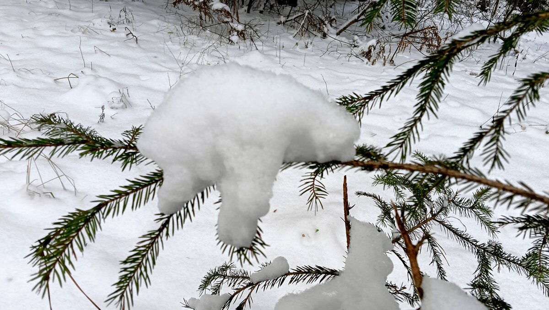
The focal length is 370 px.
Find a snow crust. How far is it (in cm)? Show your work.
Pixel: (241, 140)
Edges: (155, 161), (349, 115)
Apparent span = sqrt((349 - 155)**2 + (161 - 115)**2) = 199 px
Physical span ~ 19.7 cm
Depth = focal length * physical span / apparent span = 370 * 19.7 / 199 = 36.6 cm
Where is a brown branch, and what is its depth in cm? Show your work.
Pixel: (410, 249)
Edges: (395, 205), (422, 296)
Apparent span = sqrt((422 - 395)**2 + (296 - 205)**2) = 95 px
Physical span ~ 10.3 cm
Depth = focal length * physical span / apparent span = 370 * 10.3 / 95 = 40.1 cm
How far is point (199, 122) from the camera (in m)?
0.364
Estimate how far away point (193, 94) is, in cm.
37.0
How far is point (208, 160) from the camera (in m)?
0.365
